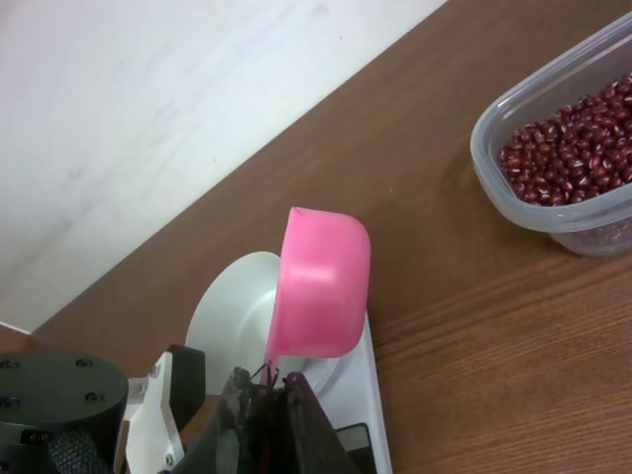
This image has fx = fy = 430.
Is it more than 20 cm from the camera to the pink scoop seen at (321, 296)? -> Nope.
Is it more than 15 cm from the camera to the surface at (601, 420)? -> Yep.
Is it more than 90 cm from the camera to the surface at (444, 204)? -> Nope.
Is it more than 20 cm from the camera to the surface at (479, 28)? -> Yep.
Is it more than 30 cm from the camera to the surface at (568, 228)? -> Nope.
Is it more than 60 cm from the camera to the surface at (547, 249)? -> Nope.
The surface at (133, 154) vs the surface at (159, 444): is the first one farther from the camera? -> Yep.
